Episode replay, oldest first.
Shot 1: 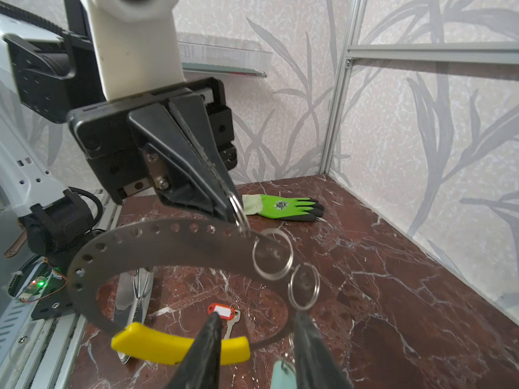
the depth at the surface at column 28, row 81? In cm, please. 18.9 cm
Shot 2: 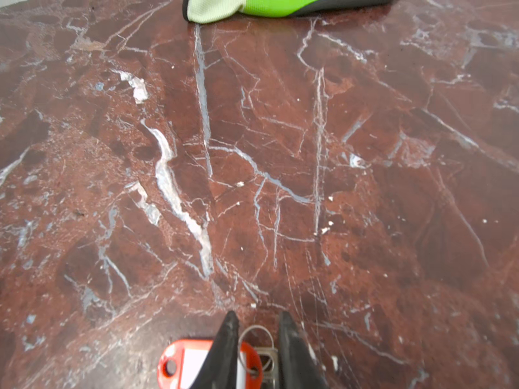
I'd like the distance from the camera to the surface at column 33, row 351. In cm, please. 10.6 cm
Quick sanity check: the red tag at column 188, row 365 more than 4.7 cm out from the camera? Yes
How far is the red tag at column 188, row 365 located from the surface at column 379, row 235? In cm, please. 11.9 cm
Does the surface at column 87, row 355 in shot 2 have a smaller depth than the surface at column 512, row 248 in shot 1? Yes
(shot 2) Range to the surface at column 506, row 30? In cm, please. 20.8 cm
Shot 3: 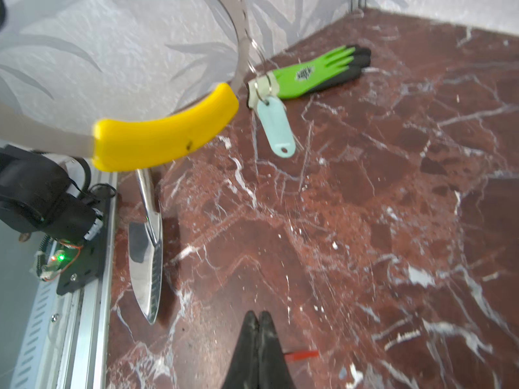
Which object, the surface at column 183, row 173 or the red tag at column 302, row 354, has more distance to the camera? The surface at column 183, row 173
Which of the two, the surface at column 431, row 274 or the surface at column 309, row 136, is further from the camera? The surface at column 309, row 136
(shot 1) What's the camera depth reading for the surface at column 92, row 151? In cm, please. 12.3 cm
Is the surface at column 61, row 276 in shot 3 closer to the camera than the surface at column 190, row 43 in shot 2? No
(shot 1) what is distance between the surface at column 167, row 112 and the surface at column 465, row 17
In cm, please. 63.4 cm
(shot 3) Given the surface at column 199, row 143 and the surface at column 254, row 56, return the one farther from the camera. The surface at column 254, row 56
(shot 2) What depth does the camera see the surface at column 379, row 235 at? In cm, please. 12.8 cm
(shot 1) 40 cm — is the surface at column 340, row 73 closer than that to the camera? No
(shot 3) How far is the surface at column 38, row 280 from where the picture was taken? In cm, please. 35.0 cm
